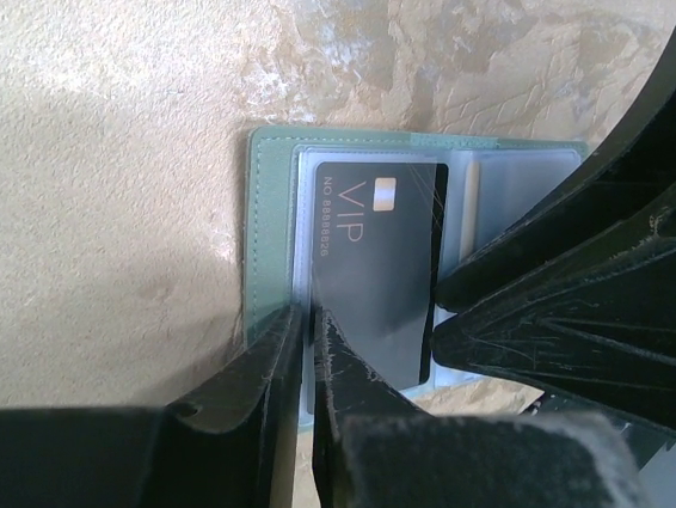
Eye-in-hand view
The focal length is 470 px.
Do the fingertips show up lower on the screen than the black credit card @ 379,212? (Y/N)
Y
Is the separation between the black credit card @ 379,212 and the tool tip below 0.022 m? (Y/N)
N
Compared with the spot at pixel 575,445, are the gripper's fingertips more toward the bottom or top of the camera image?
top
